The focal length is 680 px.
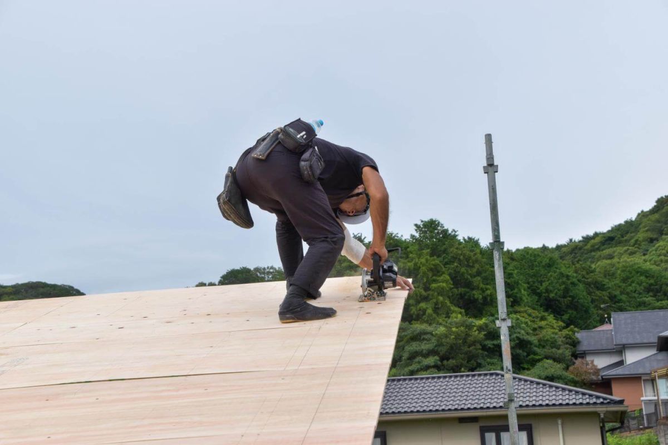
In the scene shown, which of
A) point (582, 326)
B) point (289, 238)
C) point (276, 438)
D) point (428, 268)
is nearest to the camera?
point (276, 438)

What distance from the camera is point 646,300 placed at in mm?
47406

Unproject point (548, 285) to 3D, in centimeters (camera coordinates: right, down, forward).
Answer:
(1332, 392, 4238)

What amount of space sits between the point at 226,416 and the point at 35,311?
2950mm

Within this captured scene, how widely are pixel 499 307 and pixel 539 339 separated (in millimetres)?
25475

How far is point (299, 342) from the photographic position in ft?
10.1

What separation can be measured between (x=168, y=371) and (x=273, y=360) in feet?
1.46

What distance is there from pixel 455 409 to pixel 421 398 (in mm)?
906

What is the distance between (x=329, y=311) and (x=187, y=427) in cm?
145

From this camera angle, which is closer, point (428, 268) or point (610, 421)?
point (610, 421)

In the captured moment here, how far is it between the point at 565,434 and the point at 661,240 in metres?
50.8

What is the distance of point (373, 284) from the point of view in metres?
4.05

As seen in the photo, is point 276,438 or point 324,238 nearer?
point 276,438

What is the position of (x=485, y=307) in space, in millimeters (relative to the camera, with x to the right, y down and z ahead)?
(8225, 4633, 37031)

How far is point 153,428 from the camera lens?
224 cm

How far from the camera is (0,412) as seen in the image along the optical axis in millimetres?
2568

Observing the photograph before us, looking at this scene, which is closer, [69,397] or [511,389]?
[69,397]

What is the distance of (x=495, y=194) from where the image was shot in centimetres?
725

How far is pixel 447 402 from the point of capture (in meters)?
13.1

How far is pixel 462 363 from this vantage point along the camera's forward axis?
26.2m

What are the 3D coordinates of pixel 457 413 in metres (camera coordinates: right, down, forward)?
(2.30, 3.55, 12.72)

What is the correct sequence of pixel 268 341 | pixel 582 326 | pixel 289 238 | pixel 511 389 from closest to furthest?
1. pixel 268 341
2. pixel 289 238
3. pixel 511 389
4. pixel 582 326

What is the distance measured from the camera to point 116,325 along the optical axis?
3.97m
